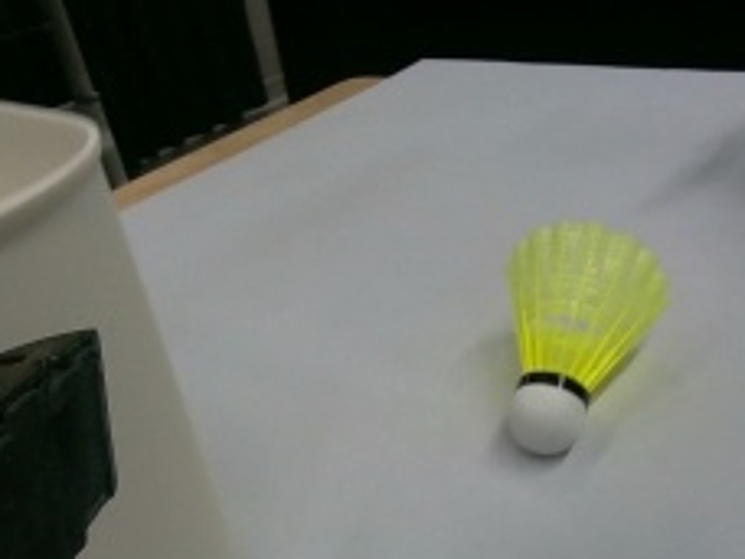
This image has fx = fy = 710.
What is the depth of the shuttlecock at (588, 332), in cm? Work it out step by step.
Actual size ~ 7.1 cm
Edges: (587, 411), (590, 225)
Size in the image = sqrt((590 - 587)**2 + (411 - 225)**2) = 186 px
Depth = focal length * actual size / size in the image = 710 * 7.1 / 186 = 27.1 cm
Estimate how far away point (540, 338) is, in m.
0.260
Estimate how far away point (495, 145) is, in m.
0.514
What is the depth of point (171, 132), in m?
2.699
